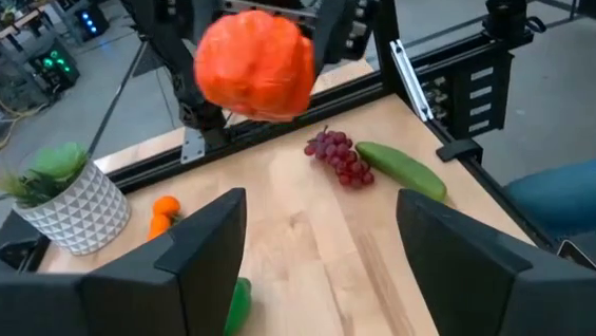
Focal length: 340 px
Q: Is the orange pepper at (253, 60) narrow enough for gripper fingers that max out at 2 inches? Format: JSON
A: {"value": false}
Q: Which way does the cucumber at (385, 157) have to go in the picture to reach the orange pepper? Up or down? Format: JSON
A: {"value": "up"}
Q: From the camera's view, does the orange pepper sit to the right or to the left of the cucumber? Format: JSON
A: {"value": "left"}
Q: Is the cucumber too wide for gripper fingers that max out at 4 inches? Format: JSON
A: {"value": false}
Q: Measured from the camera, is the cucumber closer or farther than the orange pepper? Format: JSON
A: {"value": "farther"}
